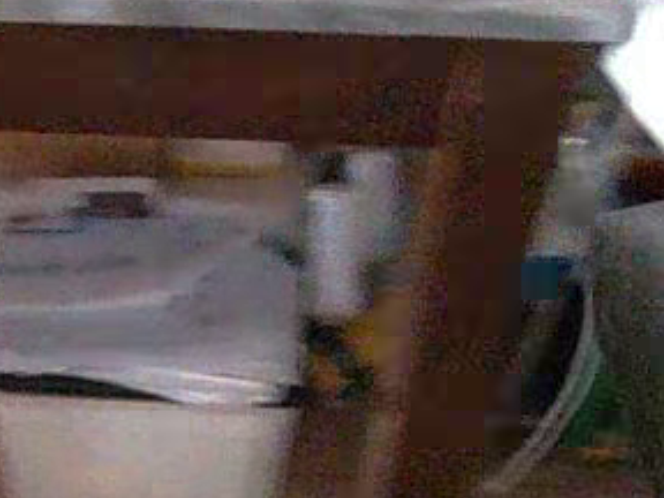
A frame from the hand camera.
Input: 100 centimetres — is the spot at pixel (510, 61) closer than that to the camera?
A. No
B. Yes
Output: B. Yes
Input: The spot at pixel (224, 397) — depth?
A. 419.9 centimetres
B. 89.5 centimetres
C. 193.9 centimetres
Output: B. 89.5 centimetres
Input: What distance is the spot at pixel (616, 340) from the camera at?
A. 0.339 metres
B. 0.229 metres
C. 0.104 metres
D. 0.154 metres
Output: C. 0.104 metres
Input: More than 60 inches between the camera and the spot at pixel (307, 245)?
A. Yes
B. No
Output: B. No
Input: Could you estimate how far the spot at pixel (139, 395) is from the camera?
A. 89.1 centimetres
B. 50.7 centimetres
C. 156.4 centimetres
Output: A. 89.1 centimetres
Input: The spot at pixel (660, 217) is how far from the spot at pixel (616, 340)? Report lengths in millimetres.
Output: 14 millimetres.
